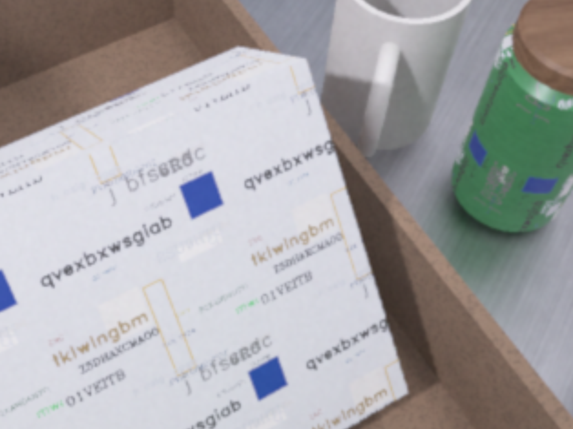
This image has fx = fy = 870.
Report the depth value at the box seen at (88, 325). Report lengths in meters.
approx. 0.319 metres
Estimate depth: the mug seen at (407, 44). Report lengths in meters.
approx. 0.436 metres
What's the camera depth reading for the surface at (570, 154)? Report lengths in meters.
approx. 0.423 metres
